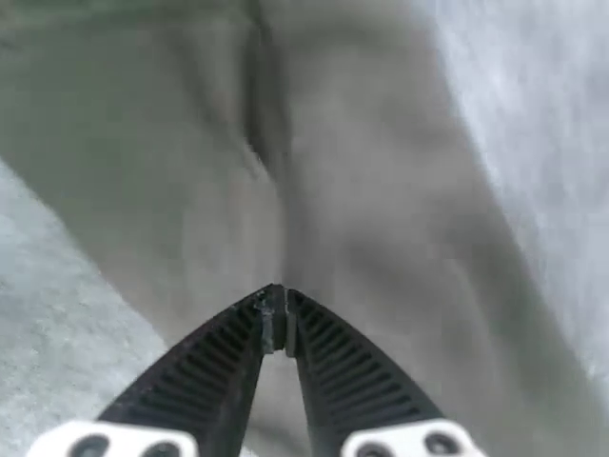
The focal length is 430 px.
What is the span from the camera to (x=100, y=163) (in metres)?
0.145

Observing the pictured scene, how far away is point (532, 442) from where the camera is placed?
0.610 feet

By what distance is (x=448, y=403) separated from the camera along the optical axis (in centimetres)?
18.2

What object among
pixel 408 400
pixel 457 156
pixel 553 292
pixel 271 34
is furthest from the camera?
pixel 553 292

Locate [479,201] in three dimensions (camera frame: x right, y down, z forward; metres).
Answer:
(0.060, -0.010, 0.157)

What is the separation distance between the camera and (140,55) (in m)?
0.133

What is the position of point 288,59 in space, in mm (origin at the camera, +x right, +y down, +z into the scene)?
(-8, -52, 132)

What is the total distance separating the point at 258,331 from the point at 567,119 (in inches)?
4.85

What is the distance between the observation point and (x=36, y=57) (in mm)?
131

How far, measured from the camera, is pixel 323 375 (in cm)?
9.5

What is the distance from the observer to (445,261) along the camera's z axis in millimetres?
161

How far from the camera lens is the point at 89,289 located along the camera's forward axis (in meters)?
0.170

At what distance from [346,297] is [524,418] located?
0.314 ft

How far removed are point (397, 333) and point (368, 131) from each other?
8.1cm

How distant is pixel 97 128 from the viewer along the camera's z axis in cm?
14.0

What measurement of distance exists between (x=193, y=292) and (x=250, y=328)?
6.7 cm

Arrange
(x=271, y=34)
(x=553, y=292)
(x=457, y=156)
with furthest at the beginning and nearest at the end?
(x=553, y=292) > (x=457, y=156) > (x=271, y=34)

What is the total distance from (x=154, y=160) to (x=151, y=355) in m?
0.087

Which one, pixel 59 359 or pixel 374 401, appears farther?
pixel 59 359

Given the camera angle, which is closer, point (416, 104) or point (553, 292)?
point (416, 104)

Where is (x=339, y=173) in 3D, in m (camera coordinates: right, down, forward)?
(0.009, -0.019, 0.147)

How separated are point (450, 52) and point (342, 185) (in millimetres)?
54

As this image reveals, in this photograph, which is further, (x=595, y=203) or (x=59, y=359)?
(x=59, y=359)
